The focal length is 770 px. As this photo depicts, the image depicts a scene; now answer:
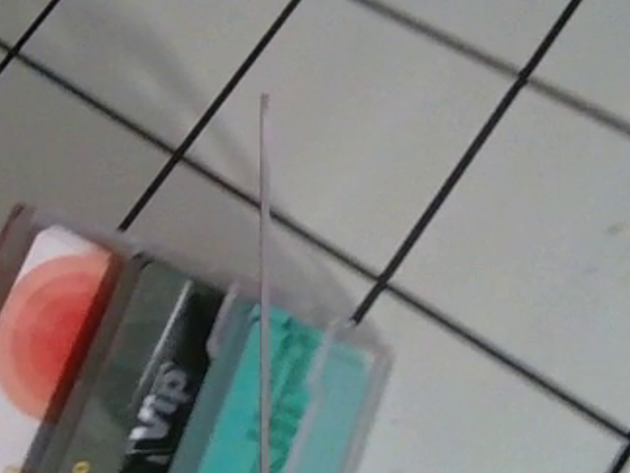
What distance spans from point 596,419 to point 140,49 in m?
0.235

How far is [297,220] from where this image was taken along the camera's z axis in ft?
0.991

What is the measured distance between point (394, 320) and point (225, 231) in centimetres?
7.5

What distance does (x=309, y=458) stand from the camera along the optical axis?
24.6cm

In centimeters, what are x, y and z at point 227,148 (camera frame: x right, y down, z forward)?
(-3.6, -3.6, 31.5)

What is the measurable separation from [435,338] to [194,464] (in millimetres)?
102

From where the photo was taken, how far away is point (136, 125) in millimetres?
324

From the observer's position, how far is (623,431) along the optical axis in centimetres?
26.5

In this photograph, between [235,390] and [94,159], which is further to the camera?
[94,159]

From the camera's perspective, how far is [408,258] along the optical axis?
0.959 feet

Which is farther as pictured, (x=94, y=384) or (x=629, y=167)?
(x=629, y=167)

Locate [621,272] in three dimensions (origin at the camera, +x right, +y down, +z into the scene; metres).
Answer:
(0.108, 0.013, 0.282)

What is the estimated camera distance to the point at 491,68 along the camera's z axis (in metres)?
0.314

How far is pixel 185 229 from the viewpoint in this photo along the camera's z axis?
306mm

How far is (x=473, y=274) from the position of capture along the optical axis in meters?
0.288

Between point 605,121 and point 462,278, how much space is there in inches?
3.24

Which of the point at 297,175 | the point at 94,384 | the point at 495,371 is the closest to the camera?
the point at 94,384

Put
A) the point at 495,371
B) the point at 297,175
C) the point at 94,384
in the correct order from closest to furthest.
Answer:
the point at 94,384 → the point at 495,371 → the point at 297,175

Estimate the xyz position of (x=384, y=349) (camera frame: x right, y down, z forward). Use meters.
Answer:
(0.025, 0.042, 0.282)

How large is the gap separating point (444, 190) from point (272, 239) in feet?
0.225

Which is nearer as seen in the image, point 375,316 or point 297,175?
point 375,316

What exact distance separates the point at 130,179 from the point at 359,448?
0.142 m

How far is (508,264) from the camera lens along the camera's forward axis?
0.288 m
